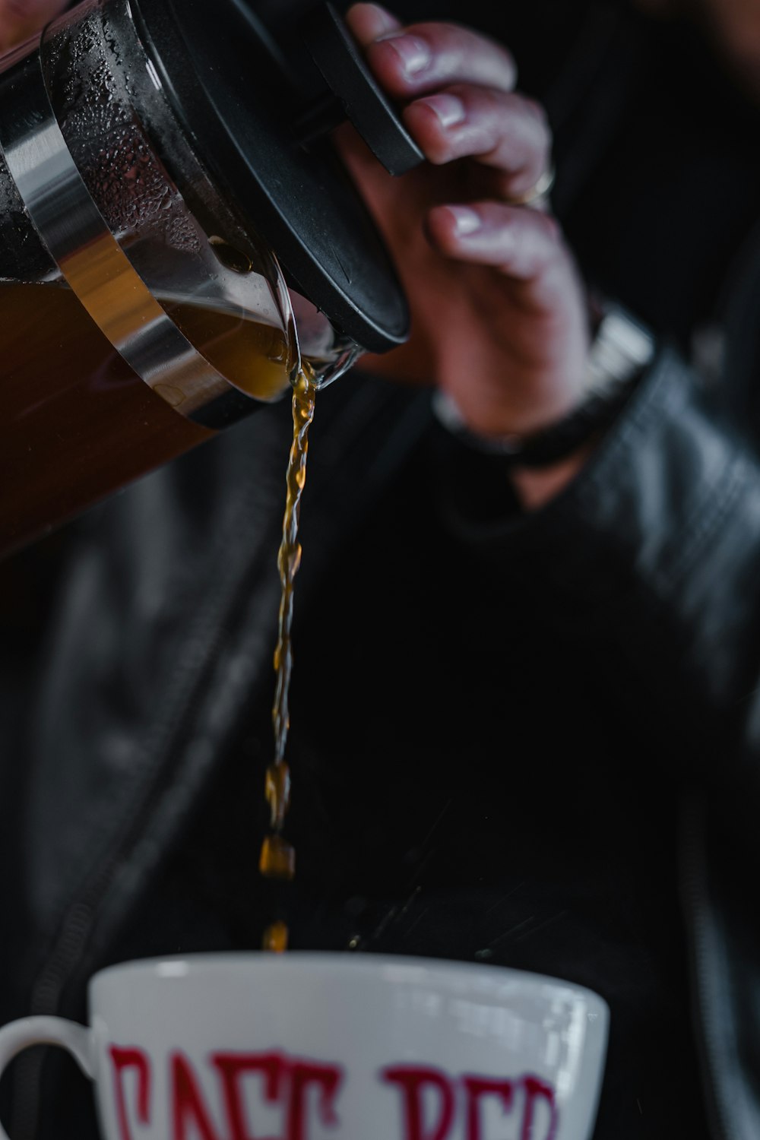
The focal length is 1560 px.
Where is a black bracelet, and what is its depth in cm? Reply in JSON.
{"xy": [587, 416], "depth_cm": 49.3}
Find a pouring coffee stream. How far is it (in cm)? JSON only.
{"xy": [286, 562], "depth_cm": 29.9}
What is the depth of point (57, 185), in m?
0.282
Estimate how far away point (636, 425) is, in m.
0.478
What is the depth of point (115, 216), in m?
0.283
